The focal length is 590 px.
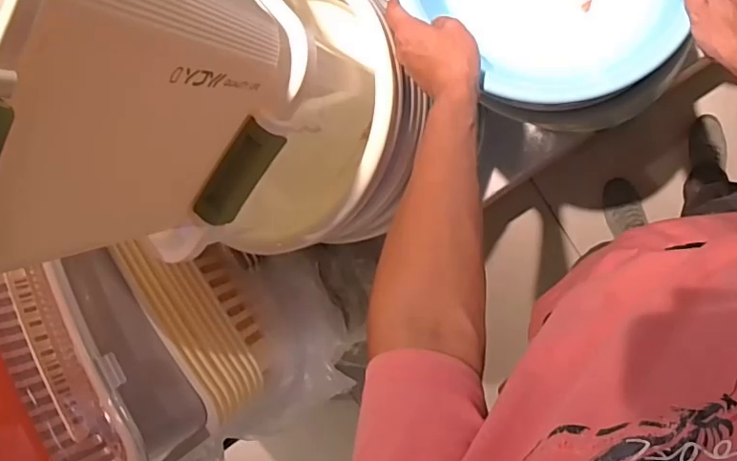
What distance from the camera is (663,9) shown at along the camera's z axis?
1.742 feet

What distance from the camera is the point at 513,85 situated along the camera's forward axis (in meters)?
0.584

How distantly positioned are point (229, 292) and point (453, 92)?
0.463 metres

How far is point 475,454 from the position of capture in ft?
0.960

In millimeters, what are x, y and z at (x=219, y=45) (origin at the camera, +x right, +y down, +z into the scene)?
(-107, -119, 377)

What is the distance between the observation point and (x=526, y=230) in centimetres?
144.6

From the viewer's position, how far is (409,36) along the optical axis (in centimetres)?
54.4

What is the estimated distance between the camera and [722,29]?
42.5cm

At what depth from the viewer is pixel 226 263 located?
804mm

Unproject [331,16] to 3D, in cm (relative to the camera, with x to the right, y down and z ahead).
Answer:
(-5.6, -25.4, 68.3)

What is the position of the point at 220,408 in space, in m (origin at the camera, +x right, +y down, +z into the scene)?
(-0.186, 0.205, 0.660)

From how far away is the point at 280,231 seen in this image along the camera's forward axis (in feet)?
2.099

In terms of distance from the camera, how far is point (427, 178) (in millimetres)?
455
